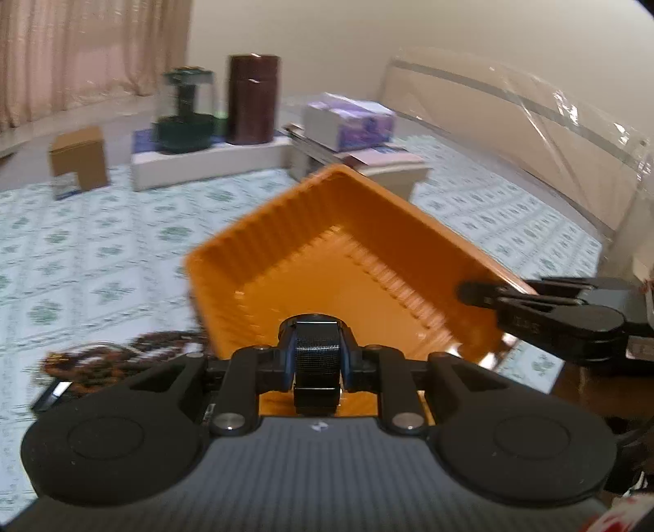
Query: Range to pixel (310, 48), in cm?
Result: 130.0 centimetres
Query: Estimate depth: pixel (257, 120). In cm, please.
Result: 55.9 centimetres
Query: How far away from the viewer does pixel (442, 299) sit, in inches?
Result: 10.0 inches
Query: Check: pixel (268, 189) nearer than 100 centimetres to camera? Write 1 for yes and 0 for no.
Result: 1
